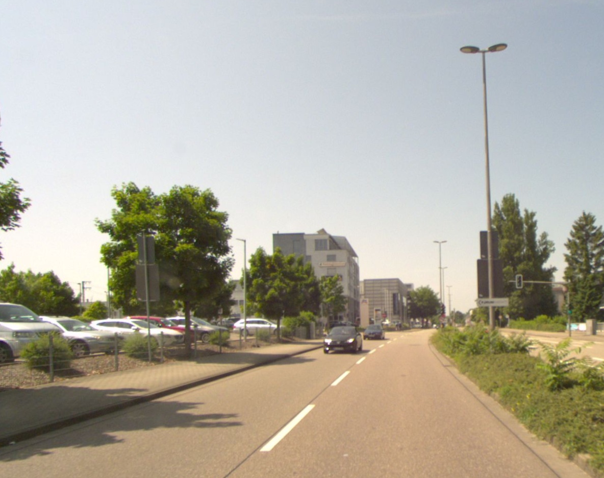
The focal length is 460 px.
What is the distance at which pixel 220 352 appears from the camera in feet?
73.9

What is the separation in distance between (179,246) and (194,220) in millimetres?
1152

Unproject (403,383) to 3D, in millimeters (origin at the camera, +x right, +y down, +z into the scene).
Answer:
(2674, 3758, 11514)

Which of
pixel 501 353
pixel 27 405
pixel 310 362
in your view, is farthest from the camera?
pixel 310 362

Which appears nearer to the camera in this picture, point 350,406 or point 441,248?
point 350,406

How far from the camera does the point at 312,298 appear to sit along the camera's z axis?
166 feet

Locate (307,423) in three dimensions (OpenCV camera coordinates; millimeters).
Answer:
(108, 3061, 7504)

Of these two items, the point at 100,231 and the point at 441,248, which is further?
the point at 441,248

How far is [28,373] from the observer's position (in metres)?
13.2

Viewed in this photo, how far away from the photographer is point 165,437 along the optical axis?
723cm

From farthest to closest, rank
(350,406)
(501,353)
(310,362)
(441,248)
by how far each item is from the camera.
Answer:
(441,248)
(310,362)
(501,353)
(350,406)

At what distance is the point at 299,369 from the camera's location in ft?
53.7

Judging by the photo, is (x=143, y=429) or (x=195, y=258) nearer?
(x=143, y=429)

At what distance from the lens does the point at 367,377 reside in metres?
13.4

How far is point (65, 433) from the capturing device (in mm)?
7774

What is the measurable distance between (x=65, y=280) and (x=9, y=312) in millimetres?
54102

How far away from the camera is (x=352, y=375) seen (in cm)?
1394

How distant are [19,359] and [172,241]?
6.22m

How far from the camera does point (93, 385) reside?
492 inches

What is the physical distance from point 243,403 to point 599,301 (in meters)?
66.2

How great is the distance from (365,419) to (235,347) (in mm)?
18367

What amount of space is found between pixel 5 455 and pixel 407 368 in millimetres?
11566

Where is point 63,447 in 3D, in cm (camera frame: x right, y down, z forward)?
(-328, 298, 701)
